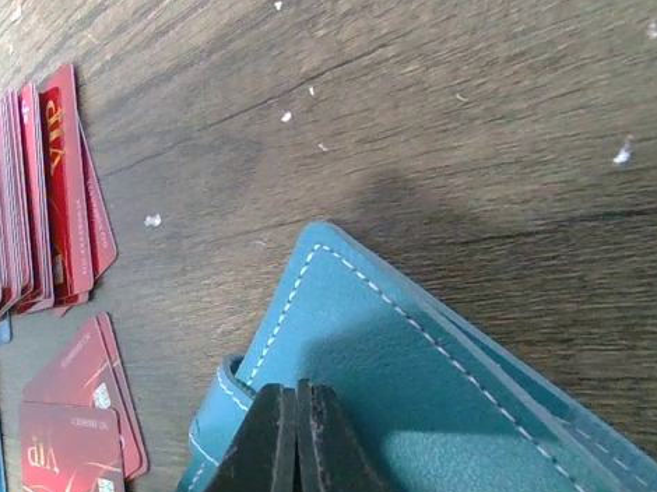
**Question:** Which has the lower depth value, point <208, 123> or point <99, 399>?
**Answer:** point <208, 123>

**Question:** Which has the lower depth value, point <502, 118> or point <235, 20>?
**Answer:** point <502, 118>

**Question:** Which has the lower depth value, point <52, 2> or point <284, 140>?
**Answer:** point <284, 140>

